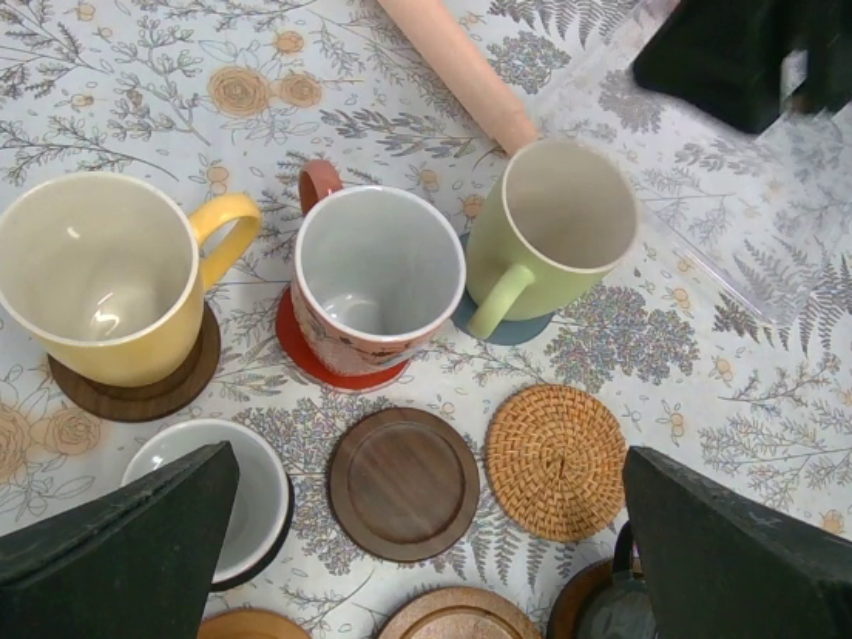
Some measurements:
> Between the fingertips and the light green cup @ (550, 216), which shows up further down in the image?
The fingertips are further down in the image.
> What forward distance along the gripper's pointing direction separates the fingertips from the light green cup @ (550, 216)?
That'd be 26.5 cm.
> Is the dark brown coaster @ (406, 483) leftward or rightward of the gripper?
That's left.
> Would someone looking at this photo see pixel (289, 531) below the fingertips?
Yes.
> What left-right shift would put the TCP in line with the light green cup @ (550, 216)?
For the light green cup @ (550, 216): 7.3 cm right.
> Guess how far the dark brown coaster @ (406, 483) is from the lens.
Roughly 38.7 cm.
